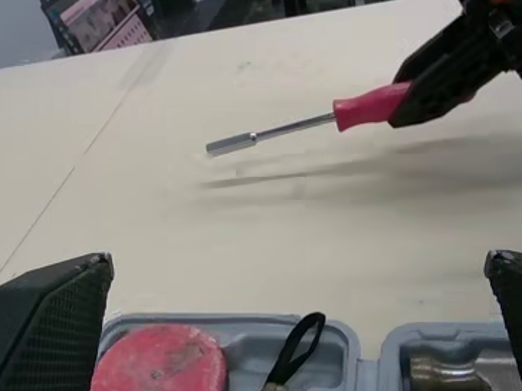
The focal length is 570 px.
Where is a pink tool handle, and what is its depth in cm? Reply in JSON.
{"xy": [376, 107], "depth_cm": 33.8}
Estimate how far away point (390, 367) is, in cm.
21.4
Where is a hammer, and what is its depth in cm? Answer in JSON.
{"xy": [483, 381], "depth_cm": 20.5}
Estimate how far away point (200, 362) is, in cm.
23.1
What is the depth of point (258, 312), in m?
0.27
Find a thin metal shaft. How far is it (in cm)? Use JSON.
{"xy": [245, 140], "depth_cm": 38.6}
